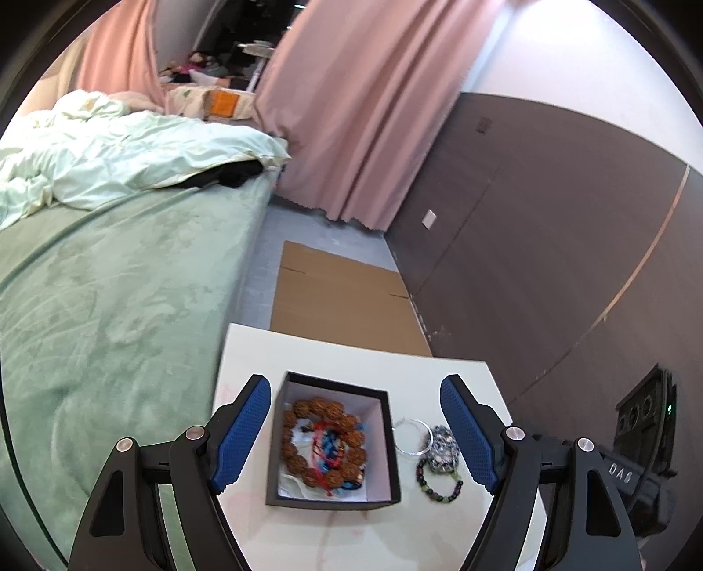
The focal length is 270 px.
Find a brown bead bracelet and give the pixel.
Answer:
(303, 410)

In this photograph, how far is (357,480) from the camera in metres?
0.210

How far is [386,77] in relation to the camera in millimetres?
1067

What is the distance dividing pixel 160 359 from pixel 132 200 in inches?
15.54

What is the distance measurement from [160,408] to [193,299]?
0.160 metres

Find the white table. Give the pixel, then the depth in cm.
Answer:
(343, 356), 35.3 cm

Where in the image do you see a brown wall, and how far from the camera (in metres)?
[548,245], 0.689 metres

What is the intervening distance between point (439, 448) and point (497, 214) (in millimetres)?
949

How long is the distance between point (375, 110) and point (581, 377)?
4.897 feet

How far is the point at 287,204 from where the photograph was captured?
167.4 cm

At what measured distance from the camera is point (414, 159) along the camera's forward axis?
144.9 centimetres

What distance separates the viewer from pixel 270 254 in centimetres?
120.9

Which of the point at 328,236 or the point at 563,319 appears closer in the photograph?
the point at 563,319

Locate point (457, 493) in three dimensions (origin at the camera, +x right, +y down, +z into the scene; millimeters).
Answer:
(124, 225, 249)

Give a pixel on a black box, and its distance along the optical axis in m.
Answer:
(388, 445), 0.224 m

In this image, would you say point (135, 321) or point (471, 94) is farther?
point (471, 94)

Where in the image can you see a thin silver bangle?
[413,437]

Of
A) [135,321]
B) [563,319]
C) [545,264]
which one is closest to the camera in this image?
[135,321]

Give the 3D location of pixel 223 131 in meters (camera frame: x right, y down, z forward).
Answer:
(-0.375, -0.503, 0.598)

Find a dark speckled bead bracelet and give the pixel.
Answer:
[439,498]

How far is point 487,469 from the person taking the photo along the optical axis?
0.214 feet

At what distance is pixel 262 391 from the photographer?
4.09 inches

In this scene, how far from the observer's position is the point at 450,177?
49.04 inches
